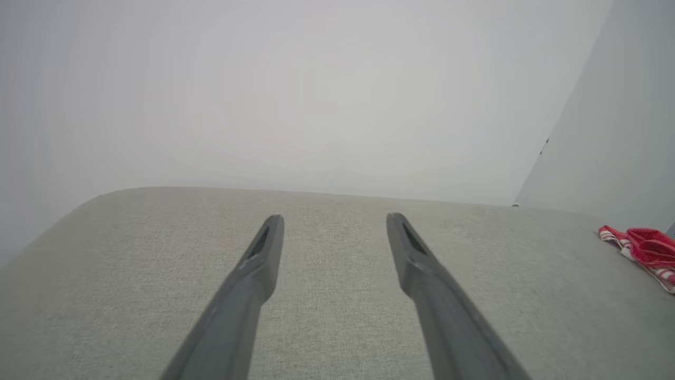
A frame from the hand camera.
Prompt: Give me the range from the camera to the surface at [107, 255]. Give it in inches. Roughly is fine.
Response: Roughly 11 in.

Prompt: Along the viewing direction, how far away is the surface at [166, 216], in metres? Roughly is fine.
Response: Its depth is about 0.34 m.

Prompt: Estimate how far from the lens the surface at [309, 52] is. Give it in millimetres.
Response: 455 mm or so.

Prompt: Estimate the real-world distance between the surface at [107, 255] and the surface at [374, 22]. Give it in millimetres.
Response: Close to 509 mm.

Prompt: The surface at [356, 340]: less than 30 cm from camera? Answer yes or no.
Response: yes

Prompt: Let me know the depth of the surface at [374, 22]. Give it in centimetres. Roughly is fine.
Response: About 45 cm from the camera.

